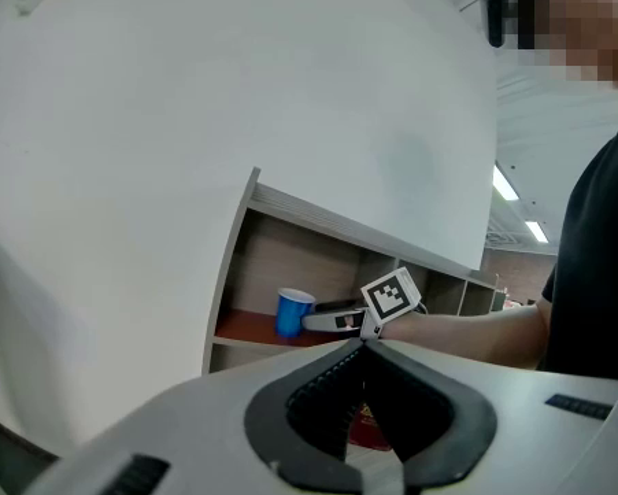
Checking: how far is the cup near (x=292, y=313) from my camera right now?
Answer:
37.7 centimeters.
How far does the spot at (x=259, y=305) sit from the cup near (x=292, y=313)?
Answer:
11.4 centimeters.
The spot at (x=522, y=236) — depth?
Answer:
332.6 centimeters.
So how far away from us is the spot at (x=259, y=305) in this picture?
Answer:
45.9 centimeters.
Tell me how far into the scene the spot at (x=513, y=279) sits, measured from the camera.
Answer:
384.7 centimeters.
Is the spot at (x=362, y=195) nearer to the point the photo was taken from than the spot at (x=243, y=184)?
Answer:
No.
